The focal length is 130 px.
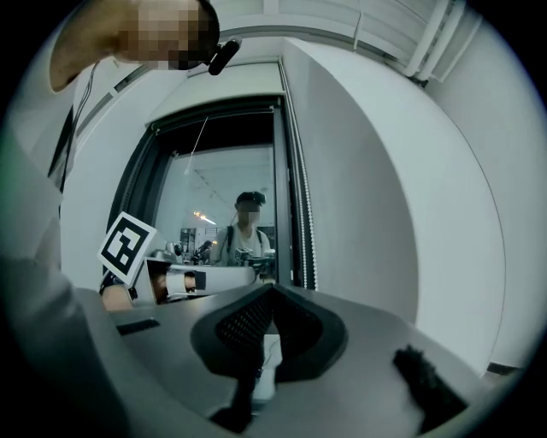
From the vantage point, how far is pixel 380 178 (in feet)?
0.27

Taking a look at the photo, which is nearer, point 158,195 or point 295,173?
point 295,173

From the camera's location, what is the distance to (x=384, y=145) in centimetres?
7.2

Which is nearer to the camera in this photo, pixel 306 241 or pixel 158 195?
pixel 306 241

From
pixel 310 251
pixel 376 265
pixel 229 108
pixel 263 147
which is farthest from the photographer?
pixel 263 147

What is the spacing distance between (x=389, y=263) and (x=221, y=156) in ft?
2.48

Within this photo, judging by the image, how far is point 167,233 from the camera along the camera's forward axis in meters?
0.55

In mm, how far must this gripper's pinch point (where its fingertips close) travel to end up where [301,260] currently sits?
177

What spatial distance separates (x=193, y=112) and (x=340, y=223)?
0.76 metres

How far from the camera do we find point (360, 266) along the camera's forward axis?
0.11m

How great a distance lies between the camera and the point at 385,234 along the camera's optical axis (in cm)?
8.0

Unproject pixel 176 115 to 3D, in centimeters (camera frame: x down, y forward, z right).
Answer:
(-52.1, 44.4, -48.4)

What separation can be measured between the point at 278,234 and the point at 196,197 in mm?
509

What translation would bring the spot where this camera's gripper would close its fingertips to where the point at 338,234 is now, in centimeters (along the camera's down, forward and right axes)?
(-3.2, 5.7, 9.5)

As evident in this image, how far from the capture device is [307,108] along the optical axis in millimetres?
259

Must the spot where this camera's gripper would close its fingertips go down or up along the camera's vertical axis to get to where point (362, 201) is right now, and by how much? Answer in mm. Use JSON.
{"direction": "up", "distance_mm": 71}

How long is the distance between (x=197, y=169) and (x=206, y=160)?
72 millimetres

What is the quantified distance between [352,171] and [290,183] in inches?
9.62

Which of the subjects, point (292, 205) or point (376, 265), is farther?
point (292, 205)

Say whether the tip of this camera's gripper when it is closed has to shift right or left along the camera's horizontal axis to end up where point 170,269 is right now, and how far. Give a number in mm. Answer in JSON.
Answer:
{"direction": "left", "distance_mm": 106}

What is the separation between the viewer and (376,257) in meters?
0.09

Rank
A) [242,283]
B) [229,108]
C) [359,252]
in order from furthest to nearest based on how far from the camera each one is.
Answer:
1. [229,108]
2. [242,283]
3. [359,252]

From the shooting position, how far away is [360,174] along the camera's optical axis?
11.0 cm

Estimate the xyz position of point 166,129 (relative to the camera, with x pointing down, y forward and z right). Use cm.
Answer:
(-46.8, 47.2, -55.9)

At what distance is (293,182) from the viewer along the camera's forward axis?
1.064 ft

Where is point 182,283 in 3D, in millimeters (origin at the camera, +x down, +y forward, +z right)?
(70, 116, -100)
